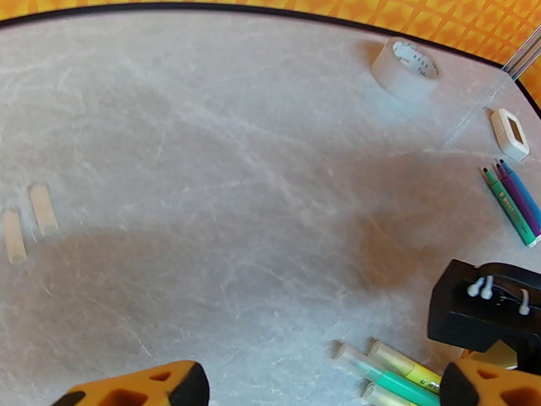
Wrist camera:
**Question:** Which vertical edge of the frame is not the closest one to the whitish translucent pen cap near 375,394, right or left?
**Answer:** left

**Question:** If the photo were flipped vertically, which side would the tape roll be on, right or left?
**Answer:** right

**Question:** Scanning this photo from bottom to top, which of the tape roll or the whitish translucent pen cap near 375,394 do you reach last?
**Answer:** the tape roll

**Question:** Is there more horizontal room between the tape roll and the right edge of the photo than between it and the left edge?
**Answer:** no

